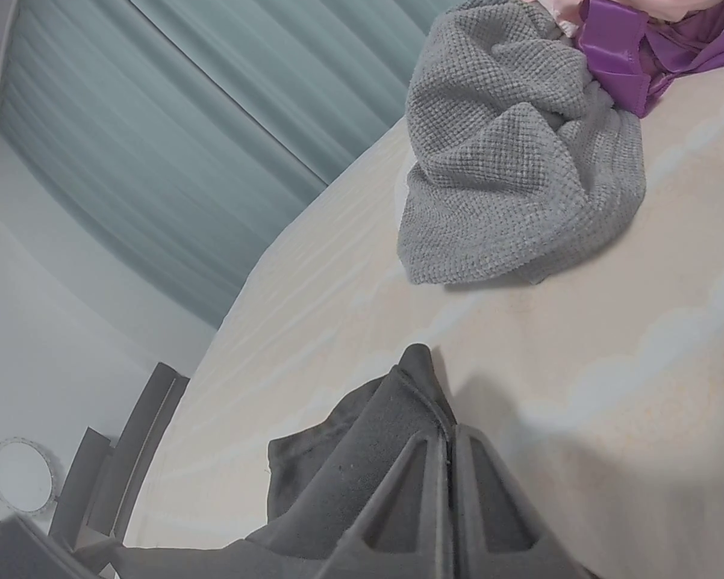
the surface at x=323, y=69 depth estimate	113.5cm.
the surface at x=561, y=307 depth estimate	10.9cm.
the surface at x=658, y=408 depth estimate	6.0cm.
the surface at x=466, y=226 depth estimate	14.6cm.
the surface at x=687, y=150 depth estimate	8.6cm.
